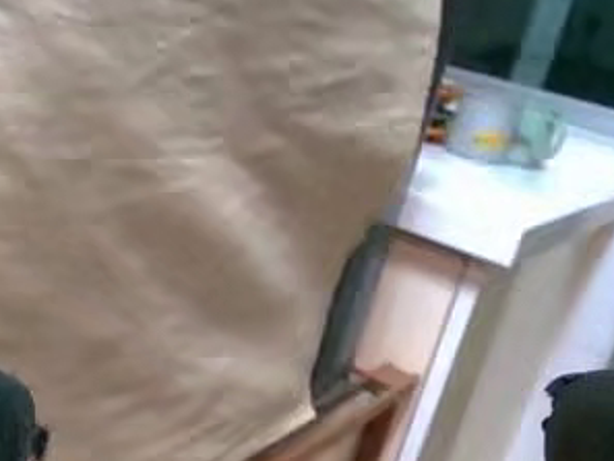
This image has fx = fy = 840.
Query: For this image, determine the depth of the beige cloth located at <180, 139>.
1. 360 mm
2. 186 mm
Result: 1
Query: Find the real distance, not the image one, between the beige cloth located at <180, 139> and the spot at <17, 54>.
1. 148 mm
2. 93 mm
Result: 2
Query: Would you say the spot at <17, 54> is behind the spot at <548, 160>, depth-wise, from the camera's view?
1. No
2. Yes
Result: 1
